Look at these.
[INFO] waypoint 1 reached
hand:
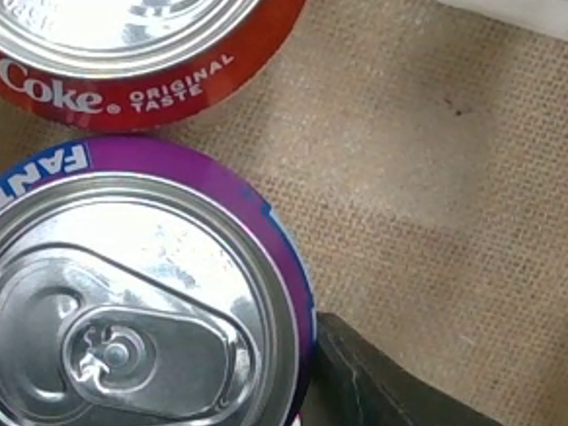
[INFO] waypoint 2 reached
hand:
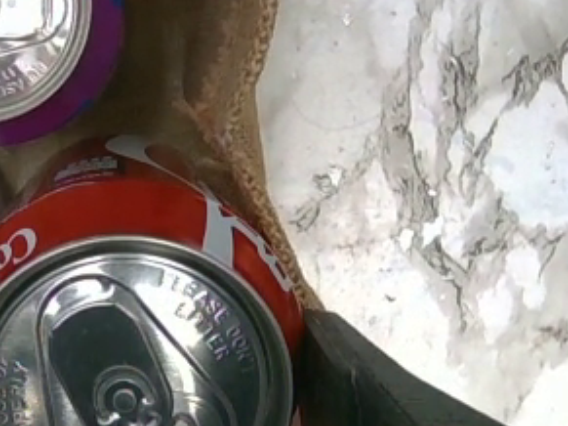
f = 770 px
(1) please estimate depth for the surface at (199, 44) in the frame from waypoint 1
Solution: 0.108 m
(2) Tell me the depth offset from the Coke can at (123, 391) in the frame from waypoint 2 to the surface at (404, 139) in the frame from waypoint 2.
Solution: 0.193 m
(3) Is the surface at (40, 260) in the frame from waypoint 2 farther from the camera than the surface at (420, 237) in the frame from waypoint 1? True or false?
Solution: false
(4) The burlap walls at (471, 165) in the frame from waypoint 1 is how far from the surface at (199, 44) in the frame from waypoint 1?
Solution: 0.139 m
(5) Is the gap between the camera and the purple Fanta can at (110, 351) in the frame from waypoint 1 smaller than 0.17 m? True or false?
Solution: true
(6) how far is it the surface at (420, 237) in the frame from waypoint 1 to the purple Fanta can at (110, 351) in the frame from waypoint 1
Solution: 0.139 m
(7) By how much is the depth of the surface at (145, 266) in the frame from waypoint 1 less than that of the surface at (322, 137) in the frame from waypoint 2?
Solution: 0.191 m
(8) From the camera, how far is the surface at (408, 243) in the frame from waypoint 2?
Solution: 0.315 m
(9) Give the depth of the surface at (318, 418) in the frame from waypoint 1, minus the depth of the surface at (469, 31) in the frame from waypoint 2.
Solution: -0.186 m
